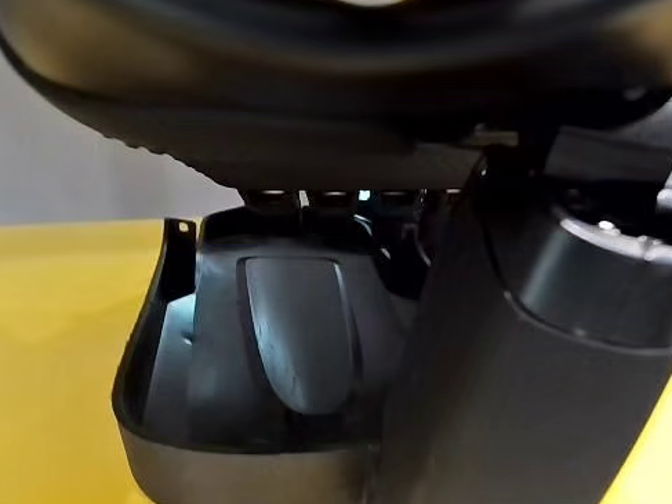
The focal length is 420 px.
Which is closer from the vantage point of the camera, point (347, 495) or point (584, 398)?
point (584, 398)

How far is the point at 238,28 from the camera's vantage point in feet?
0.182

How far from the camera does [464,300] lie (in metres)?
0.065

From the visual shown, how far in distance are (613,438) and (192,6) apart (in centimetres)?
8.4

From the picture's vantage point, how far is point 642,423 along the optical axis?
0.059m

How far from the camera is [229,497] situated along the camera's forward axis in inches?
3.78

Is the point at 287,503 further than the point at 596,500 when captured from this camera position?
Yes

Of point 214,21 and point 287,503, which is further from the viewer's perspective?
point 287,503

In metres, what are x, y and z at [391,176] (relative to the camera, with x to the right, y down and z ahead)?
(0.010, -0.014, 0.077)

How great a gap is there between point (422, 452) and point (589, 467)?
27 mm

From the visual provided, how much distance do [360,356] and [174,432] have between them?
4.6 centimetres

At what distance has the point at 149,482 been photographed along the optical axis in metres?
0.098

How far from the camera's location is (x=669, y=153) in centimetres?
5.2

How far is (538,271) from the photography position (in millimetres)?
56

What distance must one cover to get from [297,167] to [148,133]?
0.080 feet

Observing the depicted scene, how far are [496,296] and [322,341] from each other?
5.7cm

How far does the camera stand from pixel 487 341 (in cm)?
6.1

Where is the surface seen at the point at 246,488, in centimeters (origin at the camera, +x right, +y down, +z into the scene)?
(-2.0, 5.4, 9.5)

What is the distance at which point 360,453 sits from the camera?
0.297 feet

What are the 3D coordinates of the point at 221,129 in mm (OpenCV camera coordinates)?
(-17, -19, 66)

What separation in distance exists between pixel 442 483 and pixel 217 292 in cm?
8.0
